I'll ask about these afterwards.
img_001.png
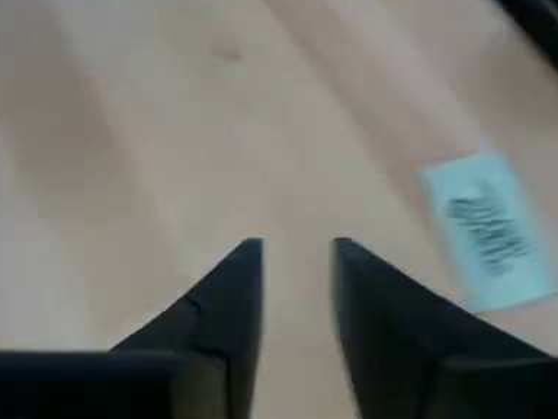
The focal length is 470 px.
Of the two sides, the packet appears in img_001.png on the right.
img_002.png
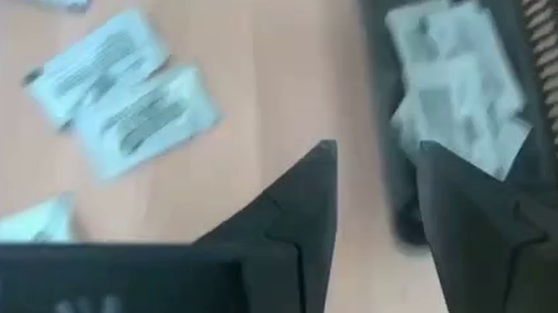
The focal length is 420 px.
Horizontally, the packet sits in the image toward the left.
